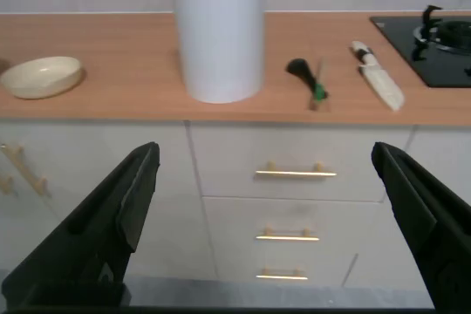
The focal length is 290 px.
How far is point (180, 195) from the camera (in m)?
0.648
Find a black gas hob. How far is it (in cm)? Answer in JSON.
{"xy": [457, 44], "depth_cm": 62.2}
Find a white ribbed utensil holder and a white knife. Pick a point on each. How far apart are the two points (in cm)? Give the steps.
White ribbed utensil holder: at (219, 48), depth ≈ 41.3 cm
White knife: at (378, 74), depth ≈ 52.0 cm
Difference across the image ≈ 28.0 cm
Depth difference = 52.0 - 41.3 = 10.7 cm
Straight-line distance = sqrt(difference across the image^2 + depth difference^2) = sqrt(28.0^2 + 10.7^2) = 30.0 cm
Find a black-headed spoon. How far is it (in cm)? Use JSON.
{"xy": [305, 76], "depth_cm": 52.4}
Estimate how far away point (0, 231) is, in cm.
85.8
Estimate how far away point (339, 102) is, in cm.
48.0
